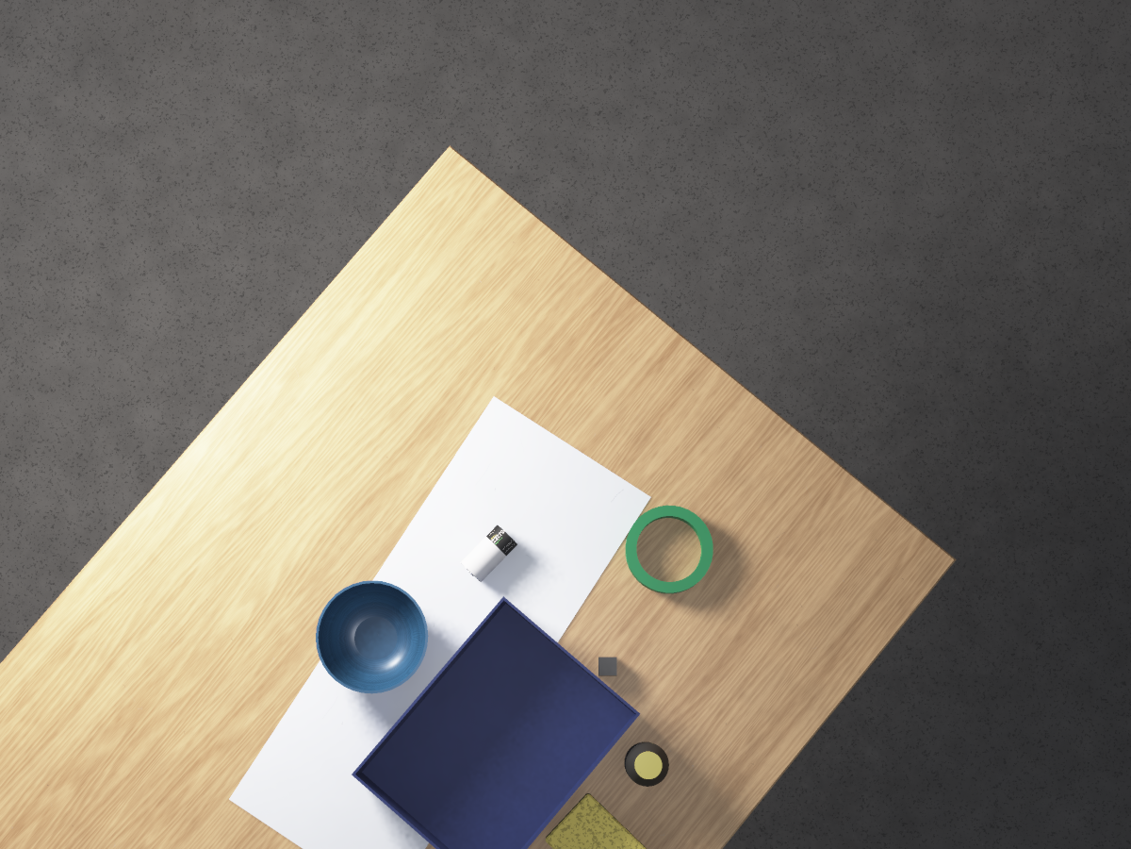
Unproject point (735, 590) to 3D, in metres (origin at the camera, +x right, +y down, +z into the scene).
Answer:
(0.197, 0.192, 2.335)

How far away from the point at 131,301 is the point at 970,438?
140.7 cm

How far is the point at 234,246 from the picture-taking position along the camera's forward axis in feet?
11.022

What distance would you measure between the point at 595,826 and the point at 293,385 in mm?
619

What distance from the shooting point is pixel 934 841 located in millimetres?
3224

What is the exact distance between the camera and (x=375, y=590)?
230.8 centimetres

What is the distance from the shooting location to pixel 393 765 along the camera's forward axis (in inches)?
90.69

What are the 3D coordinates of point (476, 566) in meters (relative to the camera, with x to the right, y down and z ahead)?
(-0.102, 0.162, 2.305)

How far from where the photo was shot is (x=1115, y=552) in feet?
10.787

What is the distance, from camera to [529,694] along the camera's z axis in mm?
2314

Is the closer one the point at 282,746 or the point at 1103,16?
the point at 282,746

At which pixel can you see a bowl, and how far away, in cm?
[371, 637], 232.3 cm

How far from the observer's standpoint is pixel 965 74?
133.84 inches

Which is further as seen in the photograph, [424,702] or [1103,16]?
[1103,16]

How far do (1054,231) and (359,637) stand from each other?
62.39 inches

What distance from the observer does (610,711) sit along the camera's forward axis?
2312mm

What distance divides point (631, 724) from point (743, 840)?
3.242ft
